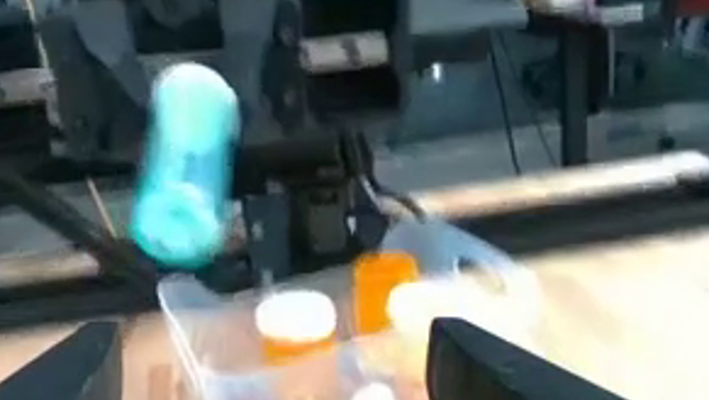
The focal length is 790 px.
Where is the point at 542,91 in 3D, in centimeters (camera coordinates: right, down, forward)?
(79.5, -47.3, 366.2)

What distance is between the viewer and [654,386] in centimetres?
49.0

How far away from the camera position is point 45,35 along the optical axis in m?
0.28

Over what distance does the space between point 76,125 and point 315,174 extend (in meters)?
0.35

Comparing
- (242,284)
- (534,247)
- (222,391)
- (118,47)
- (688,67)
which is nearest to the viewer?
(118,47)

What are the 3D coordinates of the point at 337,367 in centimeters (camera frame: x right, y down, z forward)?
(-1.0, 8.3, 39.6)

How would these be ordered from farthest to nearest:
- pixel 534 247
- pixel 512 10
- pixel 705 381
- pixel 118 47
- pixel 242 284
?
pixel 512 10, pixel 534 247, pixel 242 284, pixel 705 381, pixel 118 47

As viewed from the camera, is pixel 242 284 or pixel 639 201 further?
pixel 639 201

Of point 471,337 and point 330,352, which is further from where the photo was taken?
point 330,352

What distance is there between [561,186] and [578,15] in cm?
184.0

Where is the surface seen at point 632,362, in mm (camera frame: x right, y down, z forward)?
(166, 99, 517)

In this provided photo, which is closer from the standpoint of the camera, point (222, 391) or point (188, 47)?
point (188, 47)

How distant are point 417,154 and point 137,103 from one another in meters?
3.47

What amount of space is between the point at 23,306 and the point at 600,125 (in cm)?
339.8

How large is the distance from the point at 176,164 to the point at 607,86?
148.89 inches

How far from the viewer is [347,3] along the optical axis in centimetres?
30.0

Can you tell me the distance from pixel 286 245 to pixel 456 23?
1.685ft

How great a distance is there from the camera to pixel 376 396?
0.41 meters

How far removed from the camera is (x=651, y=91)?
147.76 inches

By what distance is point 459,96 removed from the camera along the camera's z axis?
3.68m

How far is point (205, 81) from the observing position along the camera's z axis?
0.24 meters

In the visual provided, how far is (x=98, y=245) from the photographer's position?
23.66 inches

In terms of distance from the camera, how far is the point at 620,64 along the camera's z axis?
3747 millimetres
